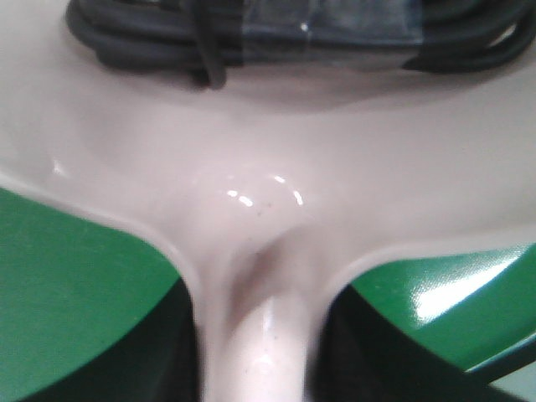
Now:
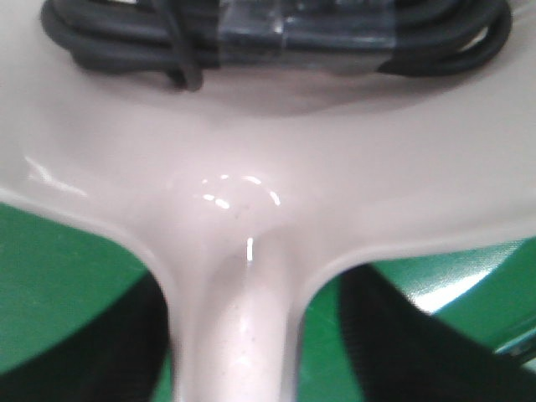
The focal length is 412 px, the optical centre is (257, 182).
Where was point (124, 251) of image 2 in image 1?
[153, 250]
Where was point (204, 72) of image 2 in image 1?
[228, 70]
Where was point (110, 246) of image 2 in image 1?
[140, 246]
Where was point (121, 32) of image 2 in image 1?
[142, 32]
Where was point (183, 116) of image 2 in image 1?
[207, 114]
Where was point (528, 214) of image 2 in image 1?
out of view
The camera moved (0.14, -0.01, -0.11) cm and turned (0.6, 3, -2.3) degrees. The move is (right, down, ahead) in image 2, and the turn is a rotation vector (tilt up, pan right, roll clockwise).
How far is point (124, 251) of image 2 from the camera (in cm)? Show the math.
Same point in image 1: (153, 250)
Lens distortion: small
With the camera's turn undone = (153, 250) rotated by (-0.6, -3, 2.3) degrees = (127, 251)
Shift in x = 127 - 124 = 3 px, too small to triangulate
Depth ≈ 18.2 cm
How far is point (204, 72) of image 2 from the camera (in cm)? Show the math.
Same point in image 1: (228, 70)
Lens distortion: small
With the camera's turn undone = (228, 70) rotated by (-0.6, -3, 2.3) degrees = (211, 73)
Shift in x = 211 - 204 = 7 px, too small to triangulate
Depth ≈ 13.6 cm
